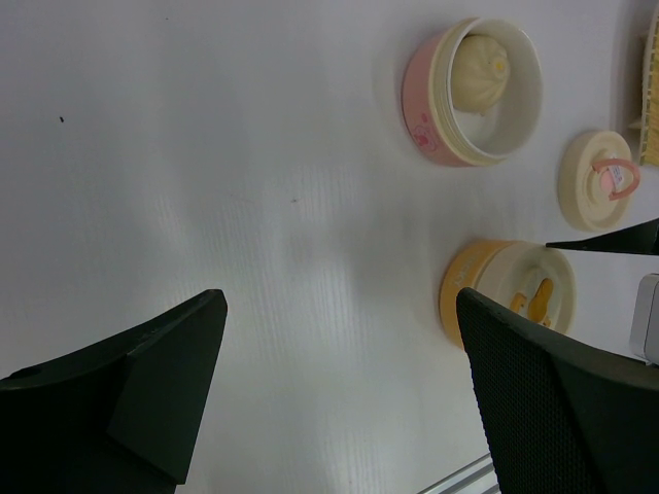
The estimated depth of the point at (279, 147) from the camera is 29.2cm.
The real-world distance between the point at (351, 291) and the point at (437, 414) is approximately 16.6cm.
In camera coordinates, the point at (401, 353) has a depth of 36.3cm.
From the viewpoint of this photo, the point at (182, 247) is 26.8cm away.
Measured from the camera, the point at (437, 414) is 39.3cm away.
